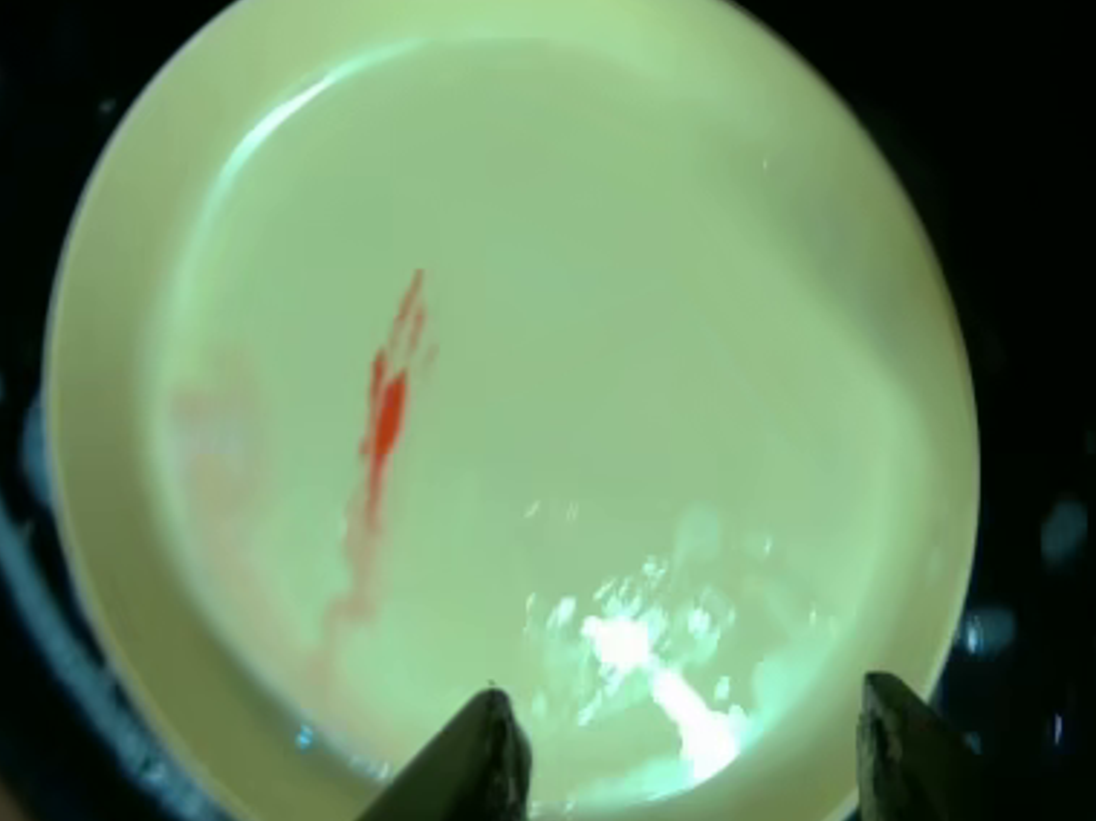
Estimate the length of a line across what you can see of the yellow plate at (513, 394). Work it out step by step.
True span ≈ 18.4 cm
Edge pixels: (59, 288), (968, 557)
Span in pixels = sqrt((968 - 59)^2 + (557 - 288)^2) = 948 px
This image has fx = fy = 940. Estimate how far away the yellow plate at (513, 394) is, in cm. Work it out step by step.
Distance from the camera = focal length * true span / span in pixels = 940 * 18.4 / 948 = 18.2 cm
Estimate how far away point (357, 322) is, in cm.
18.6
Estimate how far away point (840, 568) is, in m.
0.165
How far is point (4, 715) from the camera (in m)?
0.218
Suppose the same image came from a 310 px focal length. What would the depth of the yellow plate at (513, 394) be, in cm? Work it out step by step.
Distance from the camera = focal length * true span / span in pixels = 310 * 18.4 / 948 = 6.0 cm
